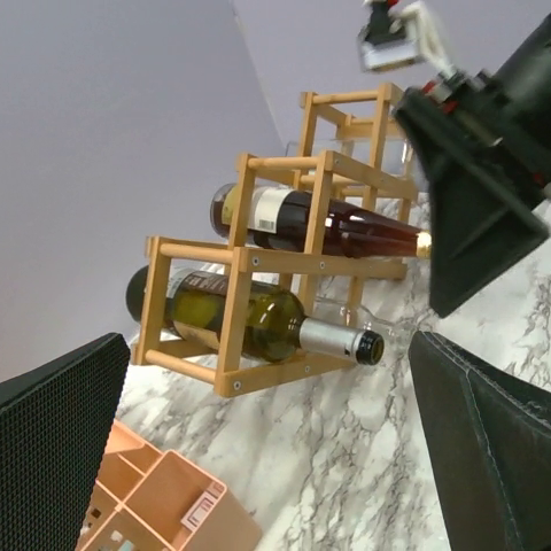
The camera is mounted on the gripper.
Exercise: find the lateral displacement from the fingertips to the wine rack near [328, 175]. 1.9 inches right.
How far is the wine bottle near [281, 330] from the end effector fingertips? 11.5 inches.
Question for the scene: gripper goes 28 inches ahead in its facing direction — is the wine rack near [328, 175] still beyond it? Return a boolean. False
